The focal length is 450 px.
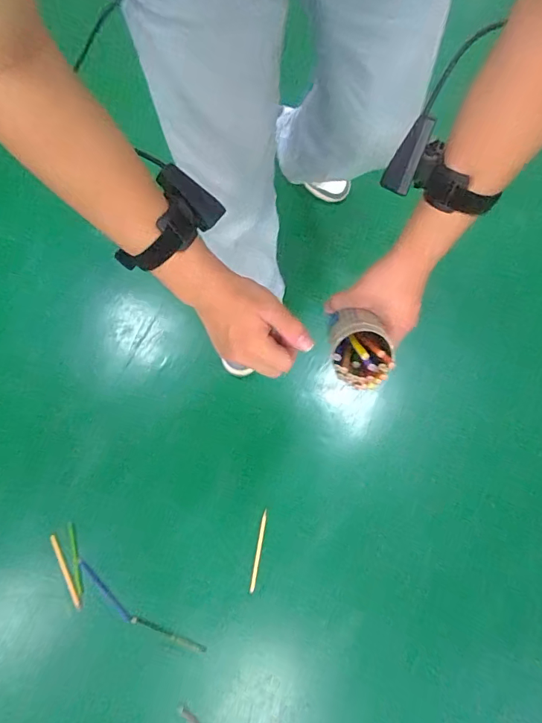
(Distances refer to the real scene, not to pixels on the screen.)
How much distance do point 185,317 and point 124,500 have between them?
46.2 cm

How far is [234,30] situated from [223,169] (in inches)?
5.75

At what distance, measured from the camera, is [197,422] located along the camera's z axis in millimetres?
1071

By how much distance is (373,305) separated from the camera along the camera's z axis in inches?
19.31

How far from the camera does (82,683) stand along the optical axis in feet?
3.003

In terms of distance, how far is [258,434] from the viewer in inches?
41.53

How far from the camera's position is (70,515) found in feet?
3.324

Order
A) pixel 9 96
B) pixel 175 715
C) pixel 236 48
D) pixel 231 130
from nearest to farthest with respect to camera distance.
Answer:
pixel 9 96
pixel 236 48
pixel 231 130
pixel 175 715

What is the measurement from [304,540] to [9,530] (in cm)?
67.7

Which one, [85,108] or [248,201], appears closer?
[85,108]

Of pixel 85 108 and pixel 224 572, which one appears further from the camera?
pixel 224 572

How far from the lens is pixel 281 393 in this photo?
1.077 meters

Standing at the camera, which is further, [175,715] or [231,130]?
[175,715]

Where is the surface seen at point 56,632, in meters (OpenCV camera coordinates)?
(-0.450, 0.568, 0.935)

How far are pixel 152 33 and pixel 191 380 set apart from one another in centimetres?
74.2

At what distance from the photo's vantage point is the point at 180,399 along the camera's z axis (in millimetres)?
1082

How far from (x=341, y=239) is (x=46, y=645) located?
1168 mm

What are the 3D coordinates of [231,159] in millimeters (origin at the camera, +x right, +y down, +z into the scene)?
(-50, -254, 563)

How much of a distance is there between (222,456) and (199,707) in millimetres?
501

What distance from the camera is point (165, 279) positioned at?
1.433 ft

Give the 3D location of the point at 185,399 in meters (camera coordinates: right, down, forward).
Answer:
(-0.207, 0.093, 1.083)

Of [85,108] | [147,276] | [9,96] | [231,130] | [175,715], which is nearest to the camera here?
[9,96]

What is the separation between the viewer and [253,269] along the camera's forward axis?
77.1 centimetres
